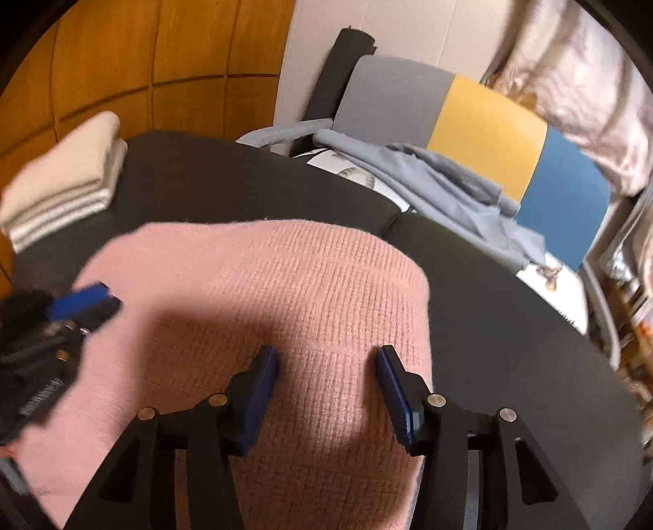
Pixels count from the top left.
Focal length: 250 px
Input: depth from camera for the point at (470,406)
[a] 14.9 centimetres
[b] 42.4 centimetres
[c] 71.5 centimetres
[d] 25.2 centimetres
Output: a
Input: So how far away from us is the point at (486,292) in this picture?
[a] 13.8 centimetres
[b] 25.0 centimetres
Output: b
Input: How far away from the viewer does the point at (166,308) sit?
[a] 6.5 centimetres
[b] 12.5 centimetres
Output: b
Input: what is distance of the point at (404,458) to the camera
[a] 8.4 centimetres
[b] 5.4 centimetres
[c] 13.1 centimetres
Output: a
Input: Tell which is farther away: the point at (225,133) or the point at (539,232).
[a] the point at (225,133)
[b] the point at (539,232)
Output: a
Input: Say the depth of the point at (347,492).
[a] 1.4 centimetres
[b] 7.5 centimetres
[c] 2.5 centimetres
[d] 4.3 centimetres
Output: b
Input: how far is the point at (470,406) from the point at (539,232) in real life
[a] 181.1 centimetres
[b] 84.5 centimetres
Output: b
